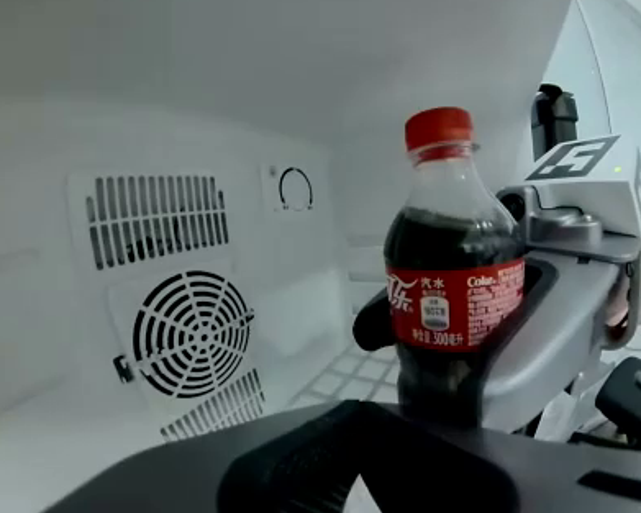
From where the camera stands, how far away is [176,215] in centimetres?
15.0

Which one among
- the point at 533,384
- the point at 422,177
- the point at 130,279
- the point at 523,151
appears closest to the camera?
the point at 533,384

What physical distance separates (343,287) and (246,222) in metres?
0.144

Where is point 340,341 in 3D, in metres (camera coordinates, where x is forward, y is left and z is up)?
(0.289, -0.023, -0.104)

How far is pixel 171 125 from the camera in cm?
14.2

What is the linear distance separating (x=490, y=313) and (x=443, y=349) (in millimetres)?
21

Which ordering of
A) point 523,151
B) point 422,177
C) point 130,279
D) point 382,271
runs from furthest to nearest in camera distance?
point 382,271 → point 523,151 → point 130,279 → point 422,177

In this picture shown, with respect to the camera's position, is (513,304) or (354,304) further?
(354,304)

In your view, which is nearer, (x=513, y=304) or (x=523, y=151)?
(x=513, y=304)

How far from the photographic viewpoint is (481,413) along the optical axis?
53 millimetres

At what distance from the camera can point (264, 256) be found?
208mm

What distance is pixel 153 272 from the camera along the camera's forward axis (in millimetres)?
134

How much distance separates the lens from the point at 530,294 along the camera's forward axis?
0.244 feet

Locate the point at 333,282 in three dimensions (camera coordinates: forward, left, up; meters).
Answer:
(0.284, -0.015, -0.030)

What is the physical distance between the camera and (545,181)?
10.8cm

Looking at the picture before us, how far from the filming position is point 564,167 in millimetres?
101

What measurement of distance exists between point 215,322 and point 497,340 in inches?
6.42

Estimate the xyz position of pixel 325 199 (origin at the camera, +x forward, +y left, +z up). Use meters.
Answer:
(0.274, -0.005, 0.064)

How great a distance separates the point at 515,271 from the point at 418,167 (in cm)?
5.5

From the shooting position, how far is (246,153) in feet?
0.637

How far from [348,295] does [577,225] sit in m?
0.239

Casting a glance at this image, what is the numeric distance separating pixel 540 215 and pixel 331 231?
0.675ft

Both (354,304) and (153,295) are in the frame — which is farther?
(354,304)
